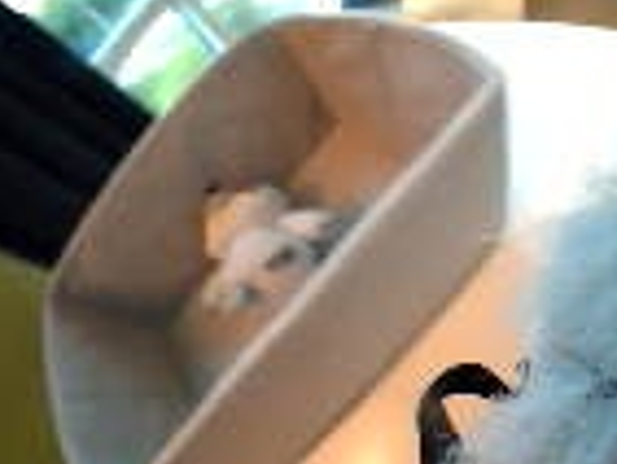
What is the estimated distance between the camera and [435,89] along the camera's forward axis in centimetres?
20.7

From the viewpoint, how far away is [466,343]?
264mm

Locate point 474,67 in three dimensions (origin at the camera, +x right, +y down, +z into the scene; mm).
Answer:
(91, -90, 164)

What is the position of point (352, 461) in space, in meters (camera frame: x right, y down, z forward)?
(0.040, 0.203, 0.262)

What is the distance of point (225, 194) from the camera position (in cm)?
35.1

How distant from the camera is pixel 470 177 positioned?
7.13 inches

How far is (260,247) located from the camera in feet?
0.88

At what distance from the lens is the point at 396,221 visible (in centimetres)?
15.6

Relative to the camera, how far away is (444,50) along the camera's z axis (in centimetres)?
17.3

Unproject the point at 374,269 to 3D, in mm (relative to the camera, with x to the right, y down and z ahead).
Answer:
(33, 18, 167)

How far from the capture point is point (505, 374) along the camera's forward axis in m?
0.24

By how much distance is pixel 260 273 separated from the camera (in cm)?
26.8

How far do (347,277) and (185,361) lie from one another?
0.28m
